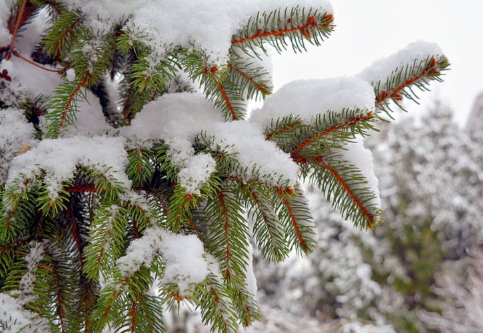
The depth of the conifer sprig located at x=283, y=30 is 56.1 cm.
The camera sees the spot at x=88, y=198 at a depth of 60.8 cm.
The distance between the lens and the spot at x=351, y=195 is 58.6 cm.
